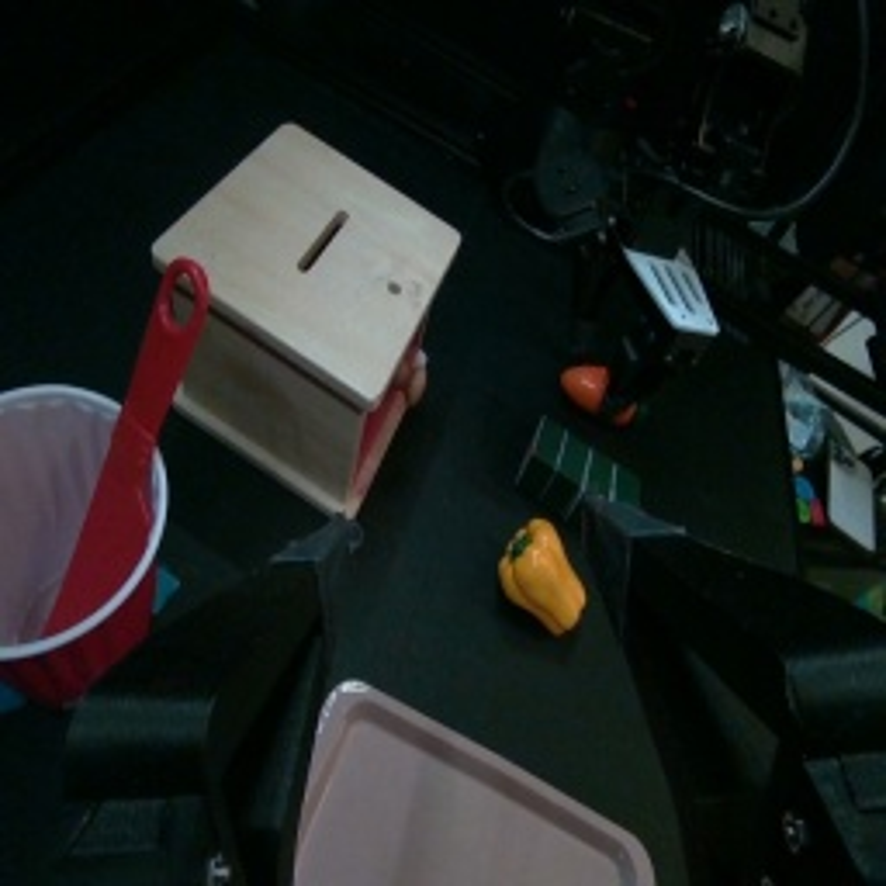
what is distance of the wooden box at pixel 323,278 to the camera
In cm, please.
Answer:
36.1cm.
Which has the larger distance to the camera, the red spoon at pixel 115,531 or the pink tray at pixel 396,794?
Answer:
The pink tray.
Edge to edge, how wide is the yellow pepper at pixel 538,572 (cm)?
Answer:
4.5cm.
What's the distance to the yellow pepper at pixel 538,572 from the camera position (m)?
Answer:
0.382m.
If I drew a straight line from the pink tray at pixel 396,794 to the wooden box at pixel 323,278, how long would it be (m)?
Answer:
0.250m.
